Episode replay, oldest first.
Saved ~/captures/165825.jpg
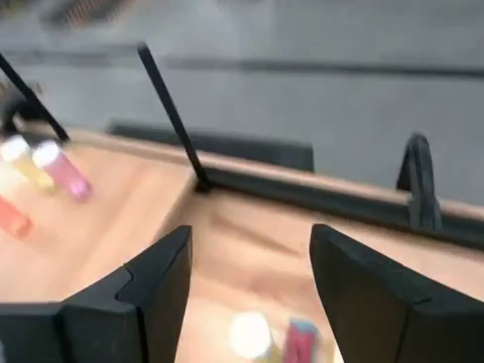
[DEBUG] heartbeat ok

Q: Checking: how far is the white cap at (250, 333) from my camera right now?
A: 21.2 cm.
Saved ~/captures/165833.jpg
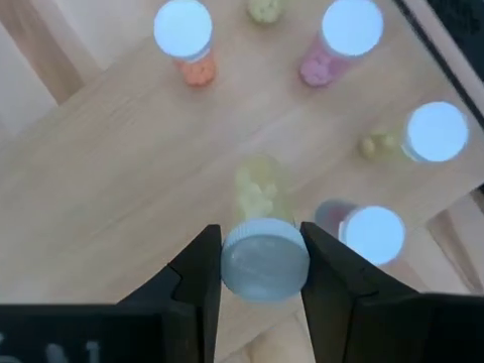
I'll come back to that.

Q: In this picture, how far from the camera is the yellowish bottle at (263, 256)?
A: 8.7 cm.
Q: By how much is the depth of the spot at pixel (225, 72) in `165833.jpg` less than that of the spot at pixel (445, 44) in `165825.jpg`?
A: 153.1 cm.
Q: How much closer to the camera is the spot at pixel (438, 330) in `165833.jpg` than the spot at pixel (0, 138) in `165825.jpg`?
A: 50.5 cm.
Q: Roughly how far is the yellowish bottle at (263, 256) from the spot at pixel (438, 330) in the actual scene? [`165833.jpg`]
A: 5.2 cm.
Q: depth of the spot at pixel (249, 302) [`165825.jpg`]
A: 28.8 cm.
